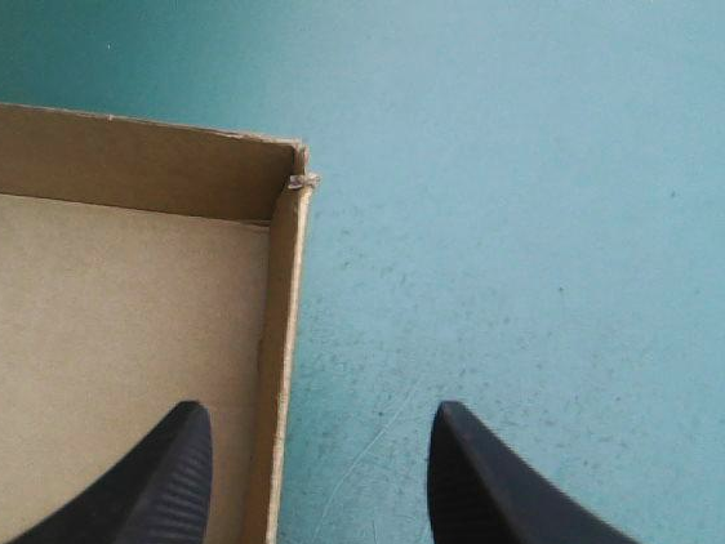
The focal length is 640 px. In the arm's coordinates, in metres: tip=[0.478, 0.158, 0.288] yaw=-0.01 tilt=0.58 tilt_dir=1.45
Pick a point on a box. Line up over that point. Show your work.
Box: at (101, 264)
Where the gripper would land: (282, 427)
Offset right in the image ≈ -0.091 m
Offset up in the image ≈ 0.077 m
Image right, in the arm's axes = (cos(yaw), sin(yaw)) = (cos(-0.01), sin(-0.01)) = (1.000, -0.010)
Image up, in the arm's axes = (-sin(yaw), cos(yaw)) = (0.010, 1.000)
Move = offset right · image right + offset up · image up = -0.091 · (1.000, -0.010) + 0.077 · (0.010, 1.000) = (-0.090, 0.078) m
Target = tip + move = (0.478, 0.158) + (-0.090, 0.078) = (0.388, 0.236) m
Distance to move = √((-0.090)² + 0.078²) = 0.119 m
Lined up before moving (within 0.02 m)? 0.119 ≥ 0.02, so no
